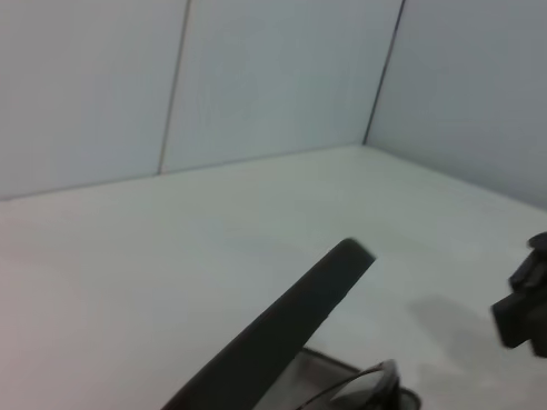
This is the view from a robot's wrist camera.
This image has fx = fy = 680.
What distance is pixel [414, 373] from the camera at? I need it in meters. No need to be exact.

0.36 meters

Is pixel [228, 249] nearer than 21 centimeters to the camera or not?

no

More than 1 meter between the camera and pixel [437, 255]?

no

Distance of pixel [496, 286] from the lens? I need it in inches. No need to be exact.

20 inches

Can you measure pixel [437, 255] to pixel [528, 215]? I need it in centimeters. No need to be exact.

25 centimeters

